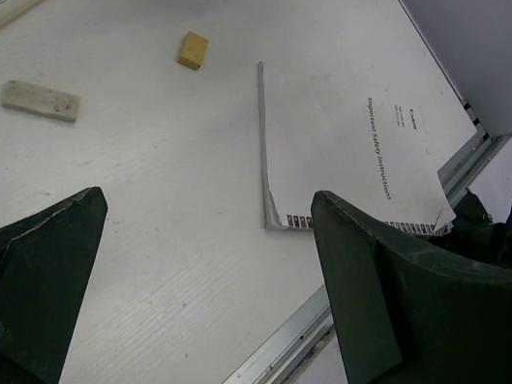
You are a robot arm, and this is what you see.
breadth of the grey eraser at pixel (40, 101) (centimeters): 2.2
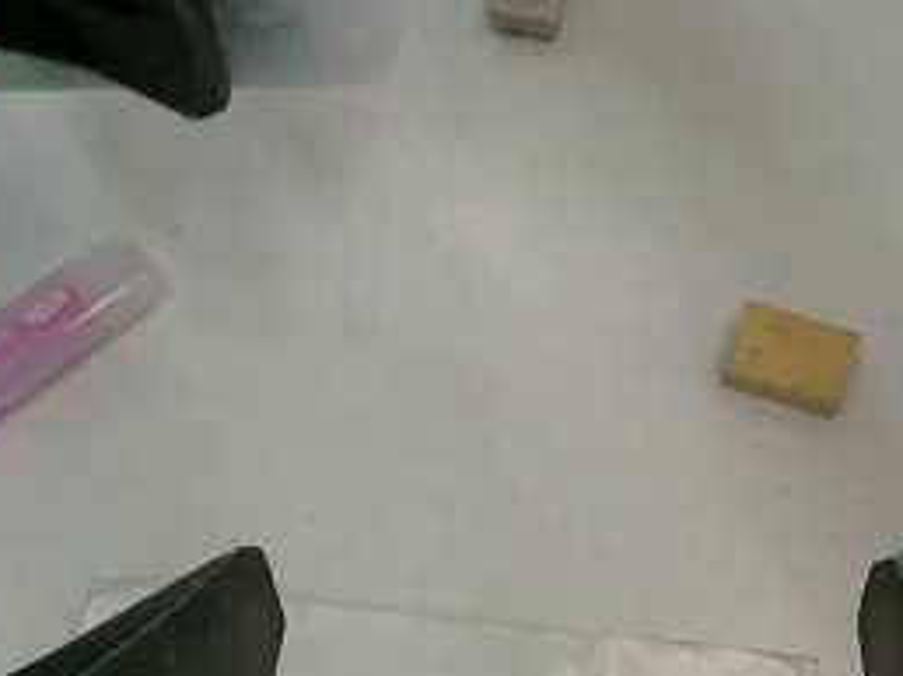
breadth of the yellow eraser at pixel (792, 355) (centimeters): 3.3
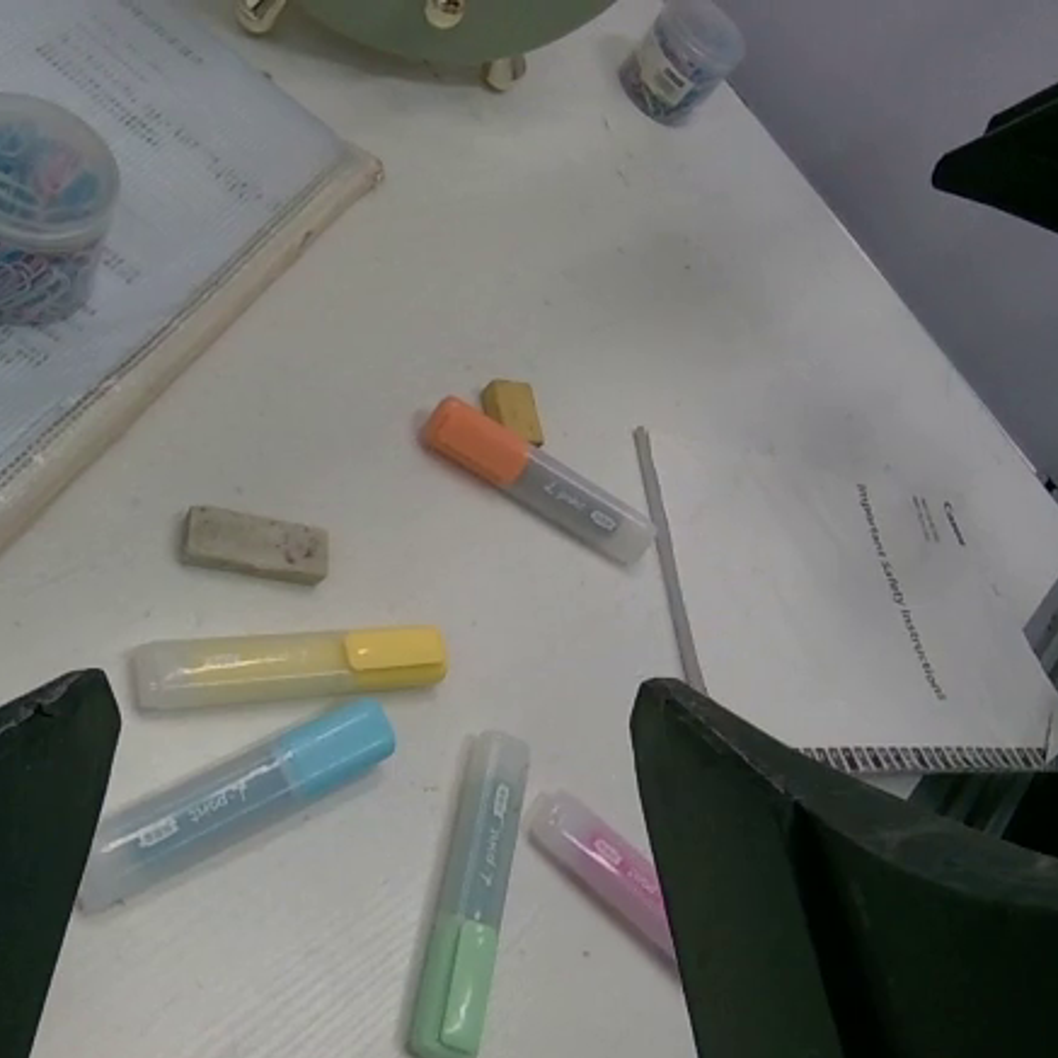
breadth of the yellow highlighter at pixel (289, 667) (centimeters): 2.3
